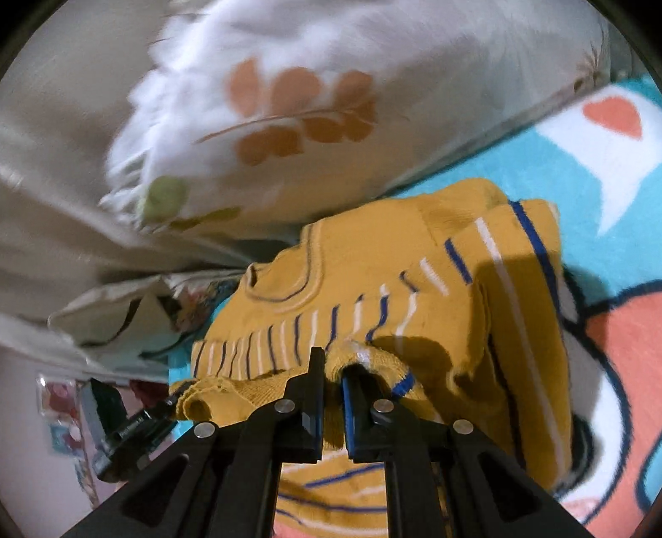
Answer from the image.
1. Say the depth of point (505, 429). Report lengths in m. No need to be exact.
About 0.09 m
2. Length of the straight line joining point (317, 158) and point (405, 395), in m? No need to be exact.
About 0.13 m
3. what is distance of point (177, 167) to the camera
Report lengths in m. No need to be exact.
About 0.13 m
